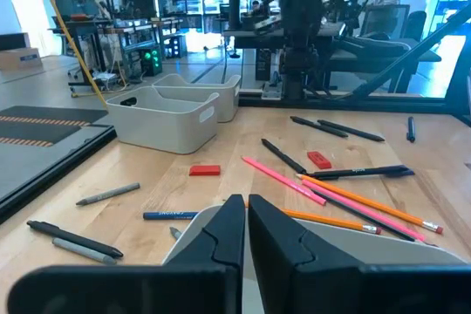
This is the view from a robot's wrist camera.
Suppose the blue crayon stays put and the gripper edges left from the camera's view. Does the gap between them shrink? Yes
Would a sideways shift to the camera's right take the gripper away from or toward the blue crayon? Away from
